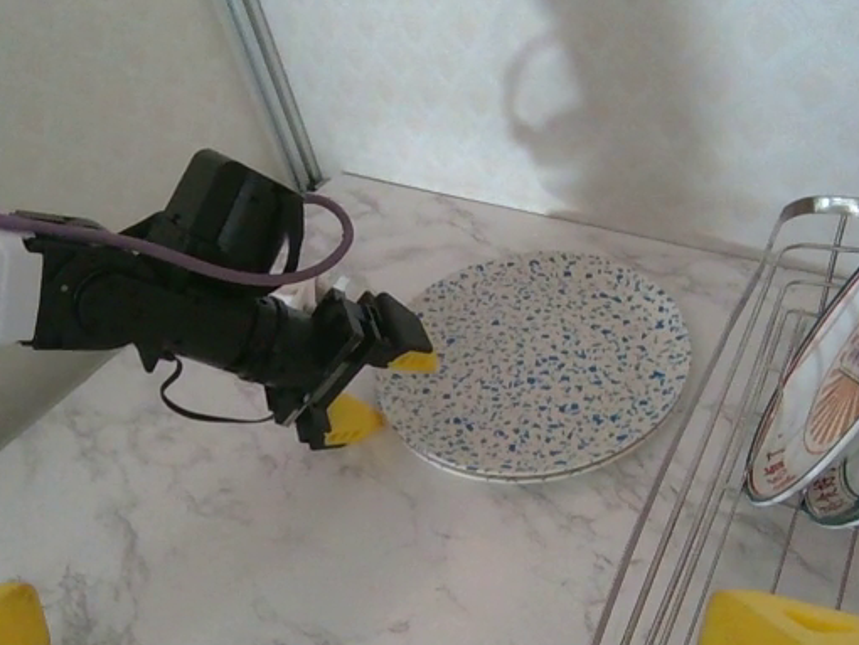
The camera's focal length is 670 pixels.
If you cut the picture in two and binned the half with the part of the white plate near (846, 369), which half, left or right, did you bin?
Right.
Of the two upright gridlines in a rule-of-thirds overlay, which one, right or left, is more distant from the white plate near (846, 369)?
Left.
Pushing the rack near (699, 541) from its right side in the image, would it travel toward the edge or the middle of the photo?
The middle.
